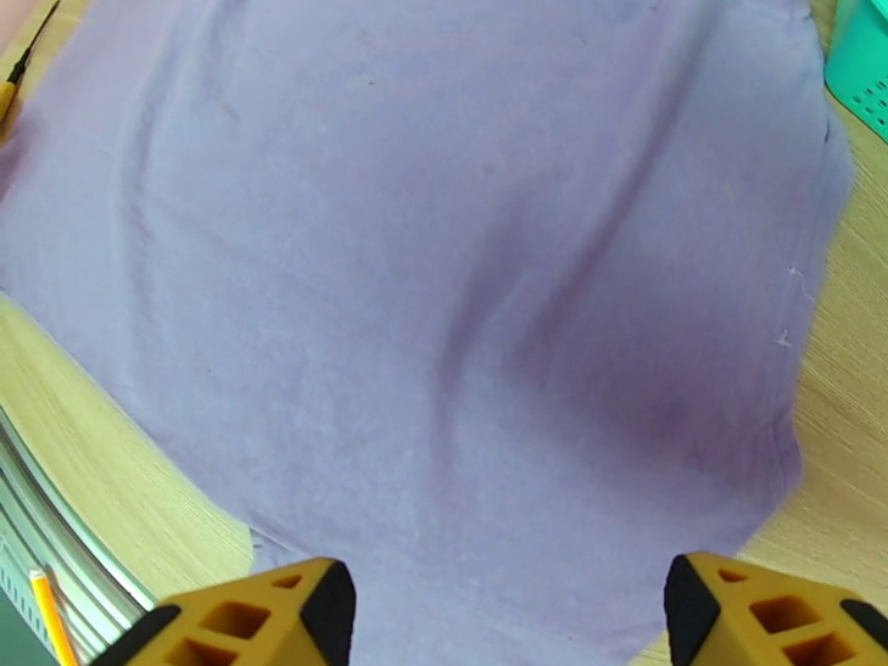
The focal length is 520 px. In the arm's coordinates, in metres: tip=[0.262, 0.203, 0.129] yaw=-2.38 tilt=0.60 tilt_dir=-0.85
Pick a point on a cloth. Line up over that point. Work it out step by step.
Cloth: at (434, 242)
Going straight down, the gripper lands at: (499, 485)
Offset right in the picture ≈ -0.029 m
Offset up in the picture ≈ 0.105 m
Picture right, in the arm's axes = (cos(yaw), sin(yaw)) = (cos(-2.38), sin(-2.38)) = (-0.724, -0.690)
Picture up, in the arm's axes = (-sin(yaw), cos(yaw)) = (0.690, -0.724)
Move = offset right × picture right + offset up × picture up = -0.029 × (-0.724, -0.690) + 0.105 × (0.690, -0.724) = (0.093, -0.056) m
Goal = tip + move = (0.262, 0.203) + (0.093, -0.056) = (0.355, 0.147) m
Distance to move = √(0.093² + (-0.056)²) = 0.109 m
Lined up before the move (within 0.02 m)? 0.109 ≥ 0.02, so no
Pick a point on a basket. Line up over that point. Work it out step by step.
Basket: at (875, 76)
Going straight down, the gripper lands at: (499, 485)
Offset right in the picture ≈ 0.196 m
Offset up in the picture ≈ 0.193 m
Picture right, in the arm's axes = (cos(yaw), sin(yaw)) = (cos(-2.38), sin(-2.38)) = (-0.724, -0.690)
Picture up, in the arm's axes = (-sin(yaw), cos(yaw)) = (0.690, -0.724)
Move = offset right × picture right + offset up × picture up = 0.196 × (-0.724, -0.690) + 0.193 × (0.690, -0.724) = (-0.009, -0.275) m
Goal = tip + move = (0.262, 0.203) + (-0.009, -0.275) = (0.253, -0.072) m
Distance to move = √((-0.009)² + (-0.275)²) = 0.275 m
Lined up before the move (within 0.02 m)? 0.275 ≥ 0.02, so no
